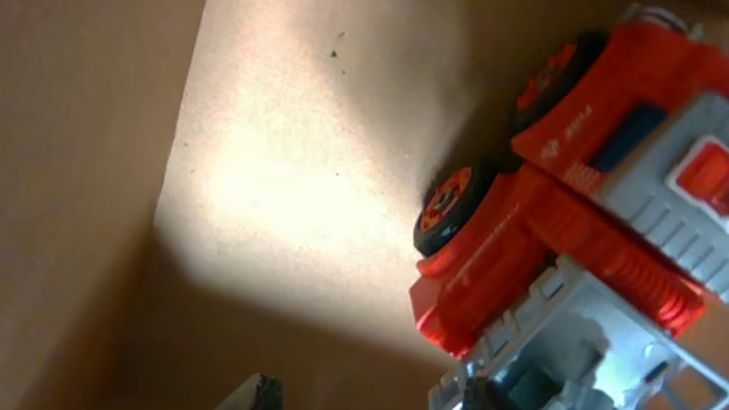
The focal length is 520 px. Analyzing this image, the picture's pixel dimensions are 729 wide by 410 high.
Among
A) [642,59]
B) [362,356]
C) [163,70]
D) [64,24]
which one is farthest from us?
[362,356]

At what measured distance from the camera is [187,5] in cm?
14.2

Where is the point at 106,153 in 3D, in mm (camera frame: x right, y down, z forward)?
(-61, -12, 122)

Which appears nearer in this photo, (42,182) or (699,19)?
(42,182)

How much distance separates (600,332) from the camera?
0.103 m

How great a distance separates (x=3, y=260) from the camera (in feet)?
0.312

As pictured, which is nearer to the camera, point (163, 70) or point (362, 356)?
point (163, 70)

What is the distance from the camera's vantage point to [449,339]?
0.410 ft

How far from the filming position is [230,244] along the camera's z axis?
0.174 metres

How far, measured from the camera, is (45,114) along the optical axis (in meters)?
0.093

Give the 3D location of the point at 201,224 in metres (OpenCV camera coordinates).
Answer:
(-0.054, 0.007, 0.173)

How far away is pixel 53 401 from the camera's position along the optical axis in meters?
0.139

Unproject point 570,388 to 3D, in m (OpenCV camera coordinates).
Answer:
(0.043, 0.038, 0.105)

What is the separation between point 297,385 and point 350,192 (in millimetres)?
74

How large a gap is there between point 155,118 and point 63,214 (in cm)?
4.3

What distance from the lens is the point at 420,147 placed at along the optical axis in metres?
0.163

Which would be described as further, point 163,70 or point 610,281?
point 163,70

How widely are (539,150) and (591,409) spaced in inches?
2.22

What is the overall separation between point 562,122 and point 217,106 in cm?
10.2

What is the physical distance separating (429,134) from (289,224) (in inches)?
2.12

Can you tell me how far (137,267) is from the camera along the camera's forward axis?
0.172 meters

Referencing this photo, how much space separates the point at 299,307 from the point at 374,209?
43 mm

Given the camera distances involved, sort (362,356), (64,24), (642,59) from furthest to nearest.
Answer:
(362,356)
(642,59)
(64,24)
